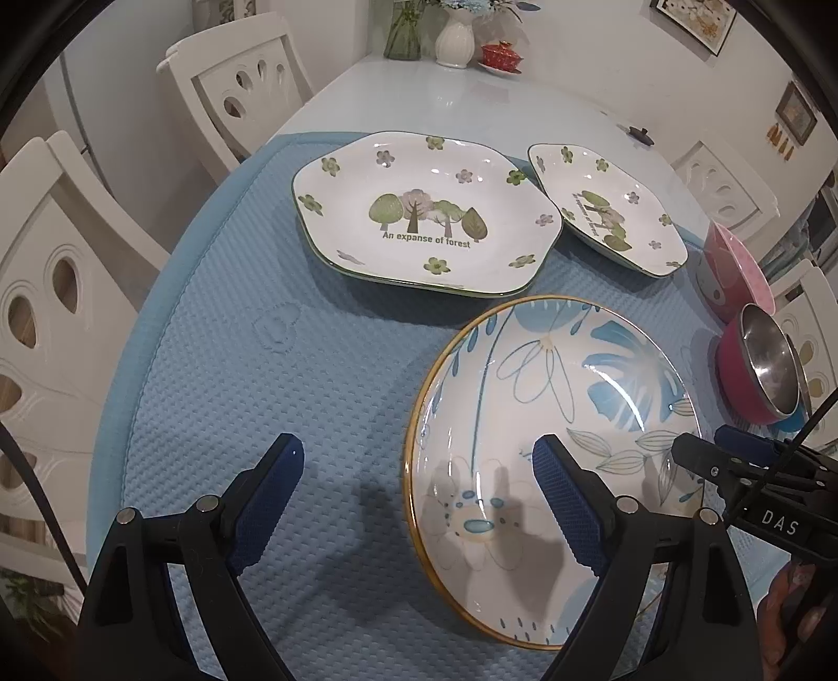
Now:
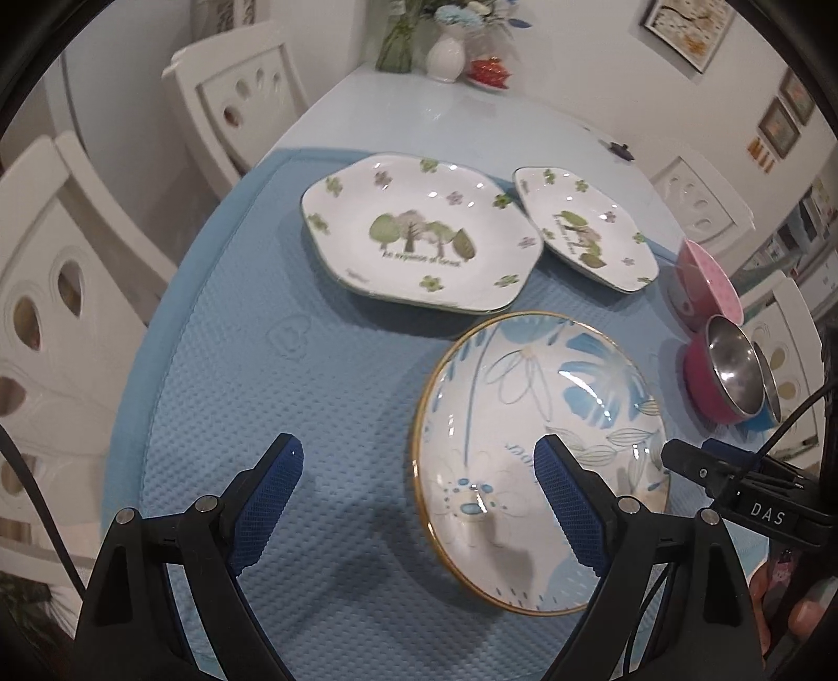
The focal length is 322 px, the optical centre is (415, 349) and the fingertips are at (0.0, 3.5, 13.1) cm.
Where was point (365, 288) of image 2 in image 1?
[359, 270]
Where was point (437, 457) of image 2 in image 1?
[436, 466]
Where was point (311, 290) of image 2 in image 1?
[304, 278]
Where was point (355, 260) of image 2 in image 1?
[351, 241]
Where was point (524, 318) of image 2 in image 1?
[542, 303]
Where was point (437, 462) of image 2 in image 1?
[436, 472]
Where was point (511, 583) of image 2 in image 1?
[518, 613]
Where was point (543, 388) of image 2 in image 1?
[565, 384]
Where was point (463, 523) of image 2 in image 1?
[466, 543]
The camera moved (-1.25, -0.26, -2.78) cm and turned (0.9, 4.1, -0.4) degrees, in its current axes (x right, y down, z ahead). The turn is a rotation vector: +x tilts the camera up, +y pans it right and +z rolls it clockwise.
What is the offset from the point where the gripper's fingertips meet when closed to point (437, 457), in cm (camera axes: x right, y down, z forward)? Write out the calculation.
Match in image 1: (436, 466)
Lens distortion: small
Corrected for the turn = (436, 466) rotated by (-0.9, -4.1, 0.4) degrees = (412, 472)
Shift in x = 412 - 437 = -25 px
Pixels from centre = 412 - 415 = -3 px
Depth = (focal length * move right - pixels from centre * move ahead) / shift = (322 * (-1.25) - (-3) * (-2.78)) / (-25) = (-402.5 - 8.34) / (-25) = -410.84 / (-25) = 16.4 cm
Right of the camera: about 1.1 cm
Down from the camera: about 5.8 cm
Offset = (right, down, depth) - fingertips = (1.1, 5.8, 16.4) - (0.0, 3.5, 13.1) = (1.1, 2.3, 3.3) cm
If I closed now, would that point be between the fingertips? no
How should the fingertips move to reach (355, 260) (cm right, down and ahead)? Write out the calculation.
Match in image 1: (351, 241)
Lens distortion: small
Corrected for the turn = (351, 241) rotated by (-0.9, -4.1, 0.4) degrees = (328, 244)
Shift in x = 328 - 355 = -27 px
Pixels from centre = 328 - 415 = -87 px
Depth = (focal length * move right - pixels from centre * move ahead) / shift = (322 * (-1.25) - (-87) * (-2.78)) / (-27) = (-402.5 - 241.86) / (-27) = -644.36 / (-27) = 23.9 cm
Right of the camera: about -4.7 cm
Down from the camera: about -6.9 cm
Offset = (right, down, depth) - fingertips = (-4.7, -6.9, 23.9) - (0.0, 3.5, 13.1) = (-4.7, -10.4, 10.8) cm
If I closed now, would that point be between the fingertips? no
